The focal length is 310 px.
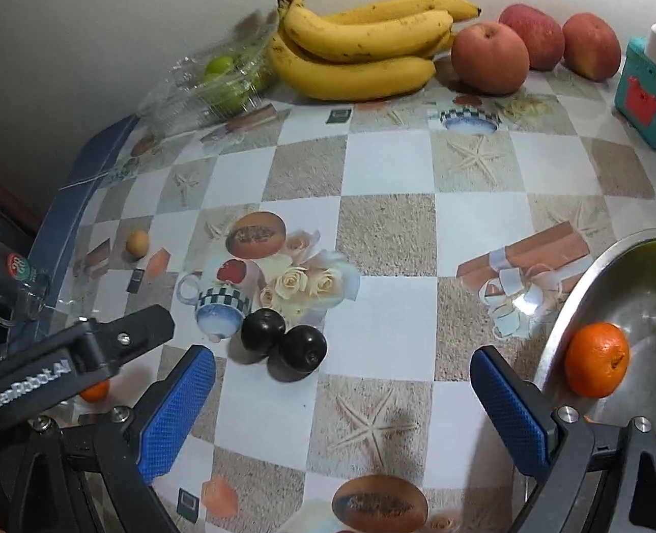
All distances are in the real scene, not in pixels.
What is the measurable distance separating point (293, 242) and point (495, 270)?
13.6 cm

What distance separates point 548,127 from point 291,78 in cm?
24.1

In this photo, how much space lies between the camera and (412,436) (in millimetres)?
148

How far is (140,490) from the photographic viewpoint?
44mm

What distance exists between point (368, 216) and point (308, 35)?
0.610ft

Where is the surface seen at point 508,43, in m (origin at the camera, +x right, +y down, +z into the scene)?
(0.148, -0.185, 0.176)

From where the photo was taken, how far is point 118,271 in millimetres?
275

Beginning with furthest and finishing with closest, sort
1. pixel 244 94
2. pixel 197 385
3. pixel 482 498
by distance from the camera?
pixel 244 94
pixel 482 498
pixel 197 385

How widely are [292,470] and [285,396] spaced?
48 millimetres

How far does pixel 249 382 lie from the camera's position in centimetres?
18.8

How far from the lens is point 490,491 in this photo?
0.392 feet

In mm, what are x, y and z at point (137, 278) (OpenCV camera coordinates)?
(-184, 12, 260)

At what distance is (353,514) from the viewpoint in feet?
0.45

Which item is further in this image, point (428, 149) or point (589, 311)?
point (428, 149)

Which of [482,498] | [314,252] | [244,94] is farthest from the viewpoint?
[244,94]

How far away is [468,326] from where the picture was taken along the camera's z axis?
0.532 ft

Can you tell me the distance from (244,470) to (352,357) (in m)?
0.10

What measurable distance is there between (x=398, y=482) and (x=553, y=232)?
0.18 meters

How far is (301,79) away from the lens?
0.26 metres

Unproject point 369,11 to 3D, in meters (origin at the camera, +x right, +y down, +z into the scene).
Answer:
(0.038, -0.249, 0.229)

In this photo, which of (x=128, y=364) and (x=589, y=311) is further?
(x=128, y=364)

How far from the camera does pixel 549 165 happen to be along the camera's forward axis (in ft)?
0.59
